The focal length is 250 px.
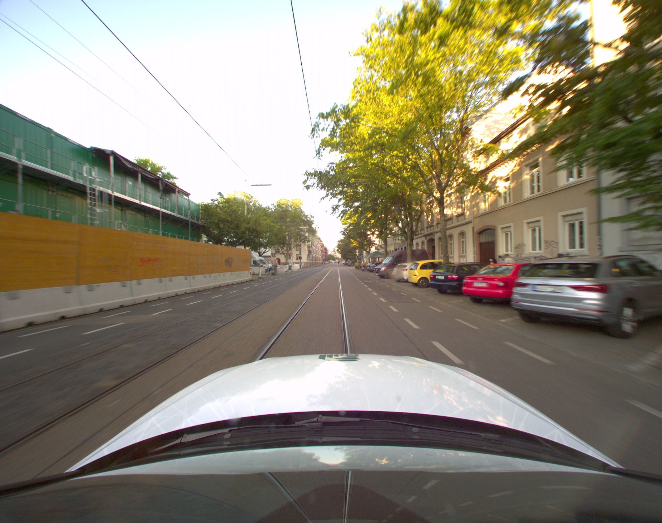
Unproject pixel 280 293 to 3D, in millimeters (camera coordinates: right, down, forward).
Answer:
(-2834, 1692, 12626)

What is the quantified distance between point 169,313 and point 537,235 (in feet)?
57.3

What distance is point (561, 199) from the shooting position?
11.7 meters

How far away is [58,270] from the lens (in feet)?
25.1

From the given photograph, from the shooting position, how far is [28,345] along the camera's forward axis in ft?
17.0

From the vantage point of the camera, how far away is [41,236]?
23.5 ft

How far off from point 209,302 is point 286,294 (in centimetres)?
345

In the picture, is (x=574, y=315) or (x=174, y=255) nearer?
(x=574, y=315)

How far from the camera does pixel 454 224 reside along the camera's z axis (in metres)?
22.3

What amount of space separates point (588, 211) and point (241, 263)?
73.9 ft

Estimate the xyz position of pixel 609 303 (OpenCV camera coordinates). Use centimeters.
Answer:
(511, 80, 462)

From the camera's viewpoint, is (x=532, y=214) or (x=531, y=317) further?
(x=532, y=214)

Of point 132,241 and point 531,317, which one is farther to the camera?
point 132,241

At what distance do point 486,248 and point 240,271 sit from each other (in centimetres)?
1992

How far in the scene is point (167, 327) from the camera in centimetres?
631

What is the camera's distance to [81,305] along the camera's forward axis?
323 inches

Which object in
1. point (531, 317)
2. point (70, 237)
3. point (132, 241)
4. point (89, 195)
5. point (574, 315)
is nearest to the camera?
point (574, 315)

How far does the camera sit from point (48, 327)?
22.5ft

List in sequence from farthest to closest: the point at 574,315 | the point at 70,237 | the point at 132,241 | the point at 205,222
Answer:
the point at 205,222 > the point at 132,241 > the point at 70,237 > the point at 574,315

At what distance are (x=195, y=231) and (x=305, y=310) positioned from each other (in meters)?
26.8

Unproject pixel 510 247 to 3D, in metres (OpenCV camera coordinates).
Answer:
(10.99, -0.76, 15.54)

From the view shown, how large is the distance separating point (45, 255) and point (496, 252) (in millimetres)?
21425

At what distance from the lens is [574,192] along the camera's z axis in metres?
11.1
